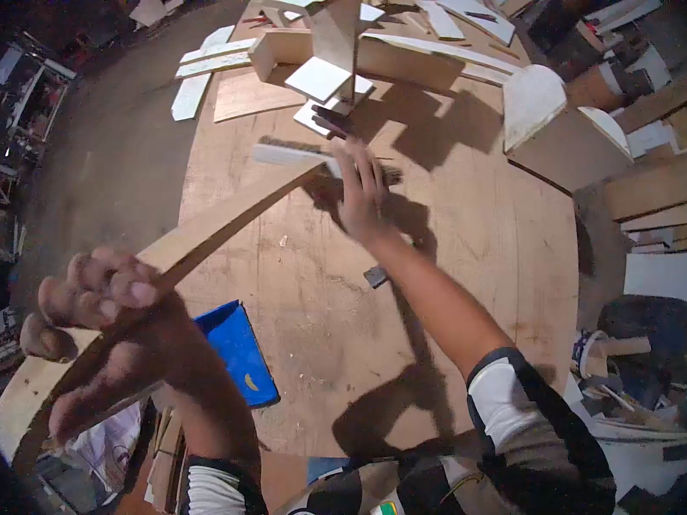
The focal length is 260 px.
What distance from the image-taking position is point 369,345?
0.597m

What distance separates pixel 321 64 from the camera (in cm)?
48.2

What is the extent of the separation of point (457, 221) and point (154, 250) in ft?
2.090

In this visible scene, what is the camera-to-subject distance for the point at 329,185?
42.2 centimetres

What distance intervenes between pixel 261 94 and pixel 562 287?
1.084 metres

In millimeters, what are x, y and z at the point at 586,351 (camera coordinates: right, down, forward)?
(1399, 570, 960)

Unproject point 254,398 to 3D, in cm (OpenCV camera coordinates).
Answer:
(-22.6, 35.9, 57.2)

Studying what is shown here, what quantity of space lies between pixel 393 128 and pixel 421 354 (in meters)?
0.584

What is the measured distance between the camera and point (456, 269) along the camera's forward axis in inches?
24.19

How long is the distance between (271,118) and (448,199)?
0.519 metres

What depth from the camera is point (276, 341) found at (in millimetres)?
596

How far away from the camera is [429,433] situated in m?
0.563

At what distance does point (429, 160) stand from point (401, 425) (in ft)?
2.288

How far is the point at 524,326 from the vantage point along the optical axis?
609 millimetres

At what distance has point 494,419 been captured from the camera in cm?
22.1

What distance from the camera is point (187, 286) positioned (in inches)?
23.63

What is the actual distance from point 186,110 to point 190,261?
75.1 centimetres

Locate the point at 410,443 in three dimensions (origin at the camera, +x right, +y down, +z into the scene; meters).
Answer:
(0.171, 0.496, 0.556)
